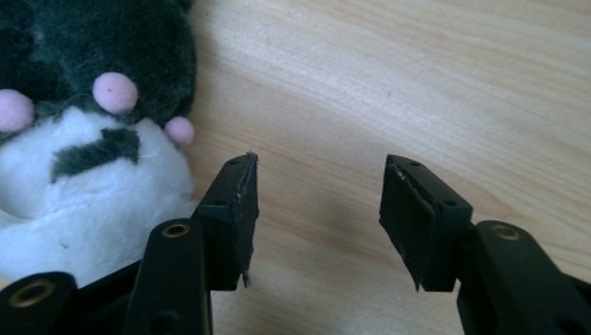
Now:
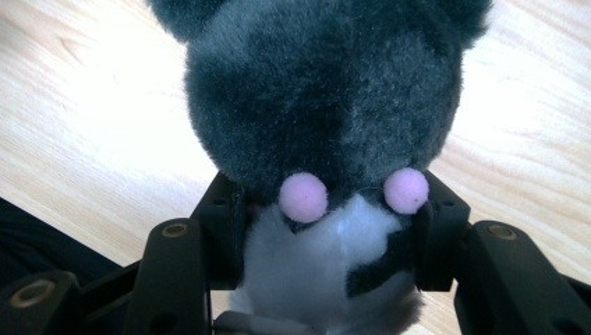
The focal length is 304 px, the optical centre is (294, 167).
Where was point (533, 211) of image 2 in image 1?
[548, 17]
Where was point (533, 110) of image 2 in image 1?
out of view
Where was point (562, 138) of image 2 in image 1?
out of view
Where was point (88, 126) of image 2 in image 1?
out of view
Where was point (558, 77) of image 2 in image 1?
out of view
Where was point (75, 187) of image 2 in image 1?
out of view
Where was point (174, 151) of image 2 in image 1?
out of view
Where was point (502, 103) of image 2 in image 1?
out of view
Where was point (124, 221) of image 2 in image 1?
out of view
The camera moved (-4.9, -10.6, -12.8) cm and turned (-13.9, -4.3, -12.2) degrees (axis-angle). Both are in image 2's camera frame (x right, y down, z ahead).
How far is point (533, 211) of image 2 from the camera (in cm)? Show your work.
Match in image 1: (548, 17)
Lens distortion: small
With the camera's turn undone = (548, 17) rotated by (13.9, 4.3, 12.2) degrees = (676, -28)
Disparity in y = -28 - 211 = -239 px
Pixels from centre = -28 - 167 = -195 px
Depth = (focal length * move down - pixels from centre * move ahead) / disparity = (304 * (-10.6) - (-195) * (-12.8)) / (-239) = (-3222.4 - 2496) / (-239) = -5718.4 / (-239) = 23.9 cm
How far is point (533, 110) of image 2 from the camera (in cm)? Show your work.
Match in image 1: out of view, so can't triangulate
Depth by eye ~ 22.7 cm
